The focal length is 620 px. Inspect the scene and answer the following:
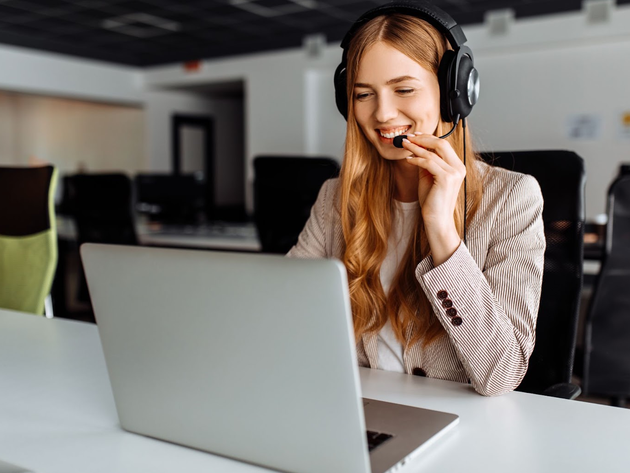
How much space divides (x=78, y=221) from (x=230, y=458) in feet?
12.8

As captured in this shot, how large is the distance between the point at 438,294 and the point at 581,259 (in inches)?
18.6

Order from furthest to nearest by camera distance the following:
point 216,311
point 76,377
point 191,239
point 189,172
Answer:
point 189,172 > point 191,239 > point 76,377 > point 216,311

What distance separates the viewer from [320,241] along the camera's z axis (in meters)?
1.31

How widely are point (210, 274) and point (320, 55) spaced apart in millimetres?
6300

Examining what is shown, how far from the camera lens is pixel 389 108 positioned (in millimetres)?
1069

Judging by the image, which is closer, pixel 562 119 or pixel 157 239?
pixel 157 239

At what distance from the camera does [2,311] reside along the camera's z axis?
1.54 metres

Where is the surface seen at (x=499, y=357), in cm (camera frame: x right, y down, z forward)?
(27, 17, 89)

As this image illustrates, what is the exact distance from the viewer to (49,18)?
623 centimetres

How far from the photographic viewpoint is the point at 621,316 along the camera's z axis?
195 centimetres

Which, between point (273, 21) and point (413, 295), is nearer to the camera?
point (413, 295)

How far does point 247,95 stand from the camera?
7.31 metres

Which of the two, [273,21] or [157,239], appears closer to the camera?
[157,239]

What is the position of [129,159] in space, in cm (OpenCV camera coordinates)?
(-262, -109, 882)

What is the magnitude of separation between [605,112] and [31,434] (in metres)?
5.43

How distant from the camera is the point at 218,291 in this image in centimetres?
60

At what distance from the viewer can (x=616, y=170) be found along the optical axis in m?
5.17

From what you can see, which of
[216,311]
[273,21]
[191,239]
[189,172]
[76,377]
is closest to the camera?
[216,311]

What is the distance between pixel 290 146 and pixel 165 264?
651cm

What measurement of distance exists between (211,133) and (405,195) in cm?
862

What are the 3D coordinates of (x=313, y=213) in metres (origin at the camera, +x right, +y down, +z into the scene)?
(0.00, -0.05, 1.35)

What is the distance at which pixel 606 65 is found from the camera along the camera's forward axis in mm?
5211
